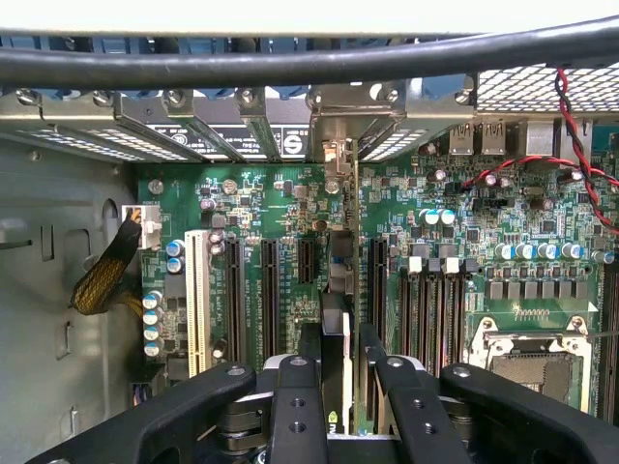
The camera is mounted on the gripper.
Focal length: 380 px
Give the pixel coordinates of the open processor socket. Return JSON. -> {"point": [528, 357]}
